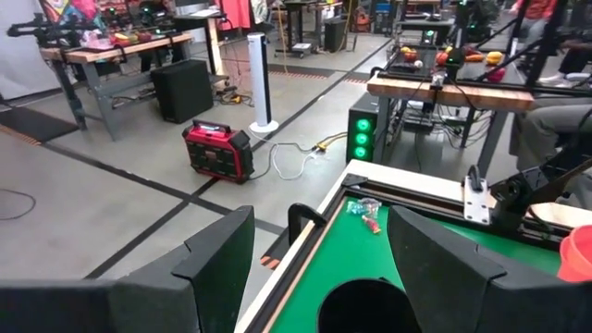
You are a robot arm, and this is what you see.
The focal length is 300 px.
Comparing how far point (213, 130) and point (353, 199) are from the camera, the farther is point (213, 130).
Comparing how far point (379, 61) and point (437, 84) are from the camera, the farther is point (379, 61).
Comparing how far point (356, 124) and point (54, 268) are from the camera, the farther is point (356, 124).
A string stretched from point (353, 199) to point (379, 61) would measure 516 cm.
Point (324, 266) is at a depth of 59 cm.
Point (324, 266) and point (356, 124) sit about 184 cm from each other.
